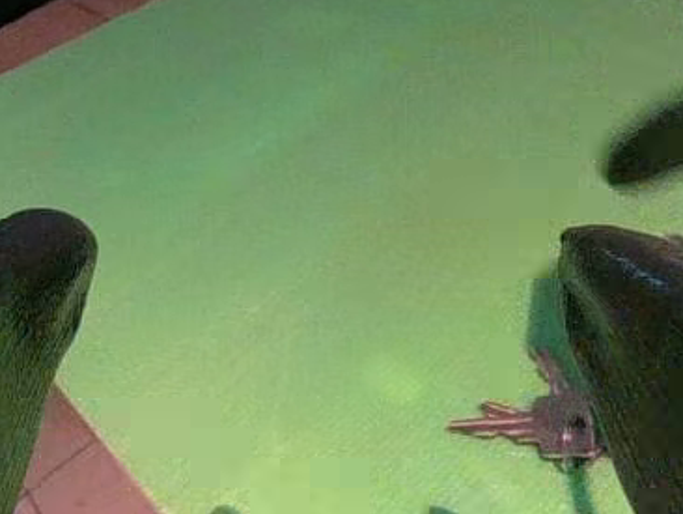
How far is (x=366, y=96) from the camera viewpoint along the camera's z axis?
0.432 metres

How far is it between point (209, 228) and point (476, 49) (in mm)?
202

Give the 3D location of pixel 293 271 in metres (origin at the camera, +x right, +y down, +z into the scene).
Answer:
(-0.022, 0.007, 0.338)

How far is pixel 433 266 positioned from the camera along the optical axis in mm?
331

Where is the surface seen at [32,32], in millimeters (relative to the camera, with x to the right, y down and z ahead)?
(-340, -246, 786)

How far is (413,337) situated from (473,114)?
153 millimetres

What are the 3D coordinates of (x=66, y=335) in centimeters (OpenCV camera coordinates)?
(-3.6, 1.0, 9.6)

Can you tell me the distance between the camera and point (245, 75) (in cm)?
46.7

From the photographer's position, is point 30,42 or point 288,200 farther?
point 30,42

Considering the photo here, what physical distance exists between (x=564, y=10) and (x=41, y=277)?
0.455 metres

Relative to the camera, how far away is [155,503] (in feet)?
0.870

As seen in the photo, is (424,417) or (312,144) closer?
(424,417)

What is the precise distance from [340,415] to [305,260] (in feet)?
0.273

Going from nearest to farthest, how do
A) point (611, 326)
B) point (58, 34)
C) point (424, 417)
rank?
point (611, 326), point (424, 417), point (58, 34)

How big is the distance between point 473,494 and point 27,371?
0.668ft

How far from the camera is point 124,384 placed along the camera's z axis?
303mm

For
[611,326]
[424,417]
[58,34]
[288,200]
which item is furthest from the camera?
[58,34]

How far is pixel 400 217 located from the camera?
35.6 centimetres

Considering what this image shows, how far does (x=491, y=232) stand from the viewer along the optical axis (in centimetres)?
34.2

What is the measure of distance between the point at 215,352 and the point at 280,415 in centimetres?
4.3

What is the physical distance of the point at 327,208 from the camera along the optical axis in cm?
36.6

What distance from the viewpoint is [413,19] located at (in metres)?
0.490

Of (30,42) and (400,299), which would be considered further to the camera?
(30,42)
